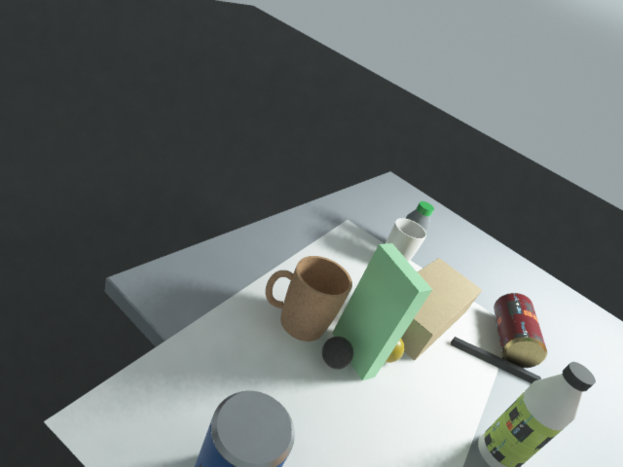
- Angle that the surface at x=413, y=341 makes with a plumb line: 0°
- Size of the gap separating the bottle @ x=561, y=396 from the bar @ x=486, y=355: 13.4 centimeters
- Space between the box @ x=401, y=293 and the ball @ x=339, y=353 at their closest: 0.5 centimeters
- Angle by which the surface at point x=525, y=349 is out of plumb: 0°
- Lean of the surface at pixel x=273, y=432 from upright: 90°
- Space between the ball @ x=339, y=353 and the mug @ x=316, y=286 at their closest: 1.6 centimeters
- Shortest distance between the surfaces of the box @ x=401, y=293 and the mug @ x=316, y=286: 0.6 centimeters
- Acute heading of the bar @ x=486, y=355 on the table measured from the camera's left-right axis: 17°
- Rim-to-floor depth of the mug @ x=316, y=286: 8.8 centimeters
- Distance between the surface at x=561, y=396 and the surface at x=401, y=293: 20.5 centimeters
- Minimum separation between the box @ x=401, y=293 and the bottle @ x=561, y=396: 15.4 centimeters
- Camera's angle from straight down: 57°
